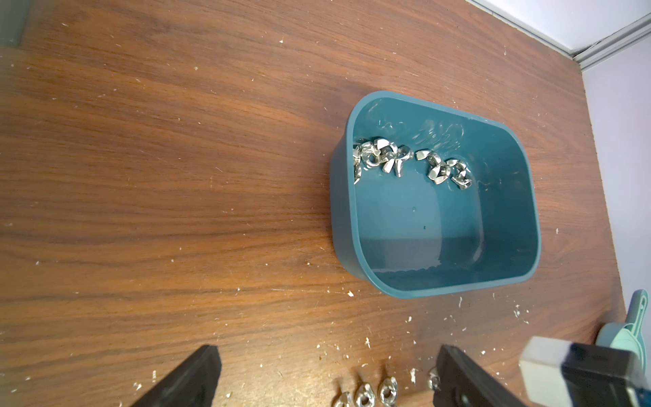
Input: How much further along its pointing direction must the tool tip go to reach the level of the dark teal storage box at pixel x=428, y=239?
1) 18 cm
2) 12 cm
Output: 1
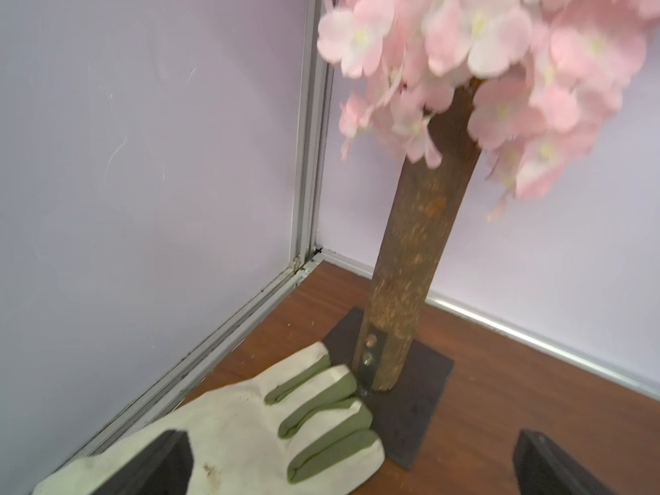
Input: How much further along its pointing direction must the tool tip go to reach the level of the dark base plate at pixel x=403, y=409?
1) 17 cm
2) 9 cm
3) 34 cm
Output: 1
